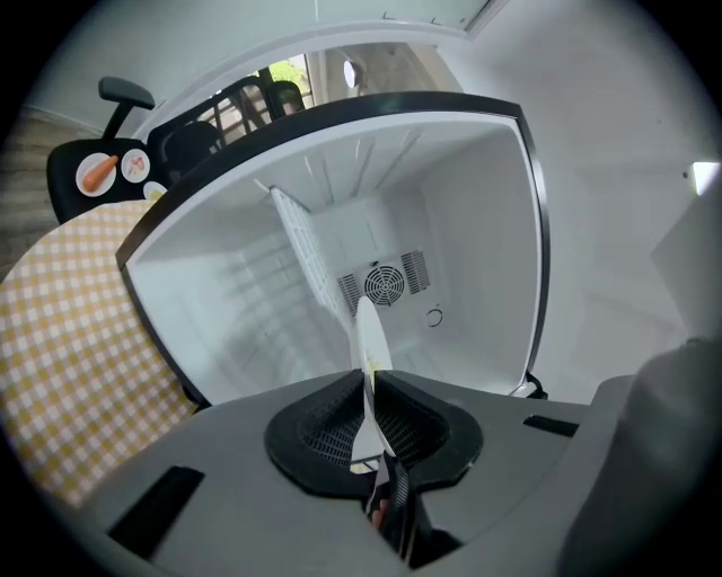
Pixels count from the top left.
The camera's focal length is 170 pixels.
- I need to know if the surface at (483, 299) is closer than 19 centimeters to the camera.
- nope
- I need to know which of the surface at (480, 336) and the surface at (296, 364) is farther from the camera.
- The surface at (296, 364) is further away.
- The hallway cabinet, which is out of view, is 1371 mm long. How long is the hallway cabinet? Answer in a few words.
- 1371 mm
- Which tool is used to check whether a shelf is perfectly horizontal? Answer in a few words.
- A spirit level
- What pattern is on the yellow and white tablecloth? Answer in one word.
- Checked
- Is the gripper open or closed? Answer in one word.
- Closed
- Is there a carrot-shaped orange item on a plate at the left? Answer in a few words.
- Yes, there is
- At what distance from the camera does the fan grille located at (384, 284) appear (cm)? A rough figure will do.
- Somewhere near 33 centimeters.
